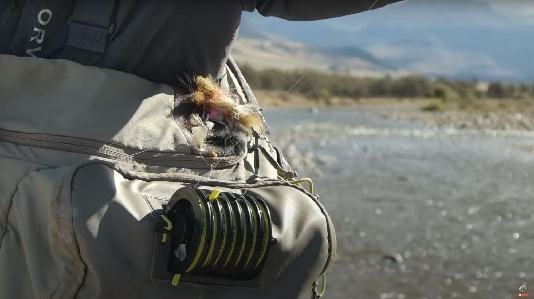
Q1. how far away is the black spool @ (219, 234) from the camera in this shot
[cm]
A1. roughly 66.8 cm

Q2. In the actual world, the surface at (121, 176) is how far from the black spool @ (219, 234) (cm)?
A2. roughly 8.3 cm

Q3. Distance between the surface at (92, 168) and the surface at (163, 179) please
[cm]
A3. roughly 6.8 cm

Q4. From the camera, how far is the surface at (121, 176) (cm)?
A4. roughly 68.7 cm

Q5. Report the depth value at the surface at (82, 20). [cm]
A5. roughly 75.7 cm

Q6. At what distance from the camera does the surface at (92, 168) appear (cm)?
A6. roughly 66.6 cm

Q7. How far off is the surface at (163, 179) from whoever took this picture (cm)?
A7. roughly 71.8 cm

